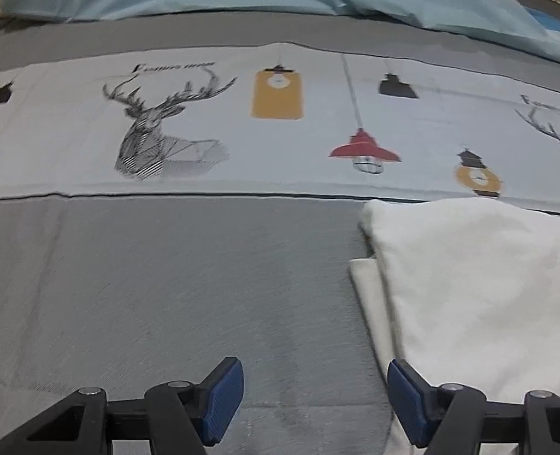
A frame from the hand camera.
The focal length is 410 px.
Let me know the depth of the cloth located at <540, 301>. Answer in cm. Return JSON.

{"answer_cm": 30.4}

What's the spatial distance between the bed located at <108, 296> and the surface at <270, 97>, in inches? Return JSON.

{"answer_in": 12.7}

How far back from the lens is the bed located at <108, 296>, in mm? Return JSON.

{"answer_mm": 325}

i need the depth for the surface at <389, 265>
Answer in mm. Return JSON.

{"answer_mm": 343}

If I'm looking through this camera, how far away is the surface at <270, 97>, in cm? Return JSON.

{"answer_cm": 51.3}

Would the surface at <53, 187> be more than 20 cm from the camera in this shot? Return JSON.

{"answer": true}

